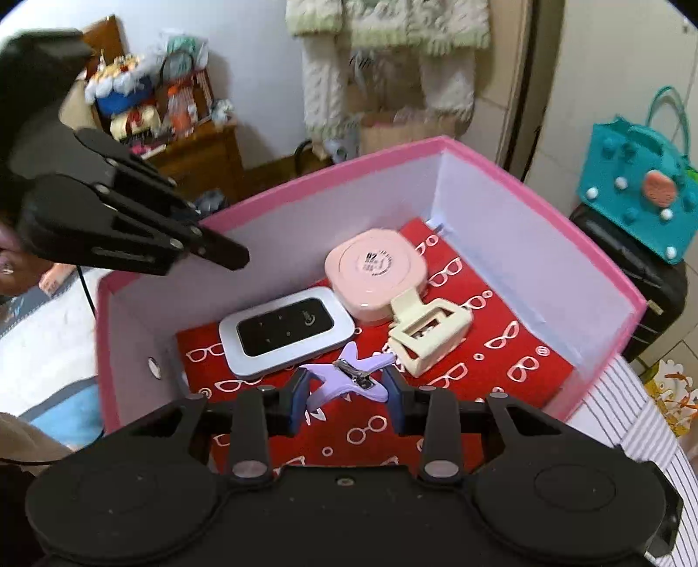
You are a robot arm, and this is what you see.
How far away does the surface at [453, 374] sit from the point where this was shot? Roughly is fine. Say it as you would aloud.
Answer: nine inches
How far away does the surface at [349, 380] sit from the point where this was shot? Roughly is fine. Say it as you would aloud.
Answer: six inches
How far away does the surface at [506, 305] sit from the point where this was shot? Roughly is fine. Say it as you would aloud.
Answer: ten inches
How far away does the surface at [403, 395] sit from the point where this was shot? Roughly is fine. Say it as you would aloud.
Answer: four inches
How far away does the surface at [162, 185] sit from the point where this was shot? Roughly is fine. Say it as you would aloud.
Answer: seven inches
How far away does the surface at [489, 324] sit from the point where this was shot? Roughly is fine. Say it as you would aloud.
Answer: ten inches
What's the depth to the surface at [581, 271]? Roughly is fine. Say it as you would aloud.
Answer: seven inches
